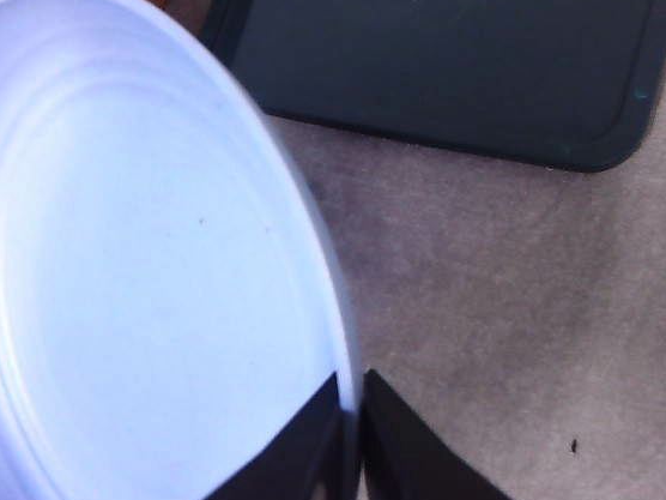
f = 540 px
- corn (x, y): Corn not found
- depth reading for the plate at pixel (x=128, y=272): 17 centimetres
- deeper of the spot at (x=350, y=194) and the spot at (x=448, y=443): The spot at (x=350, y=194)
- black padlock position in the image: Black padlock not found
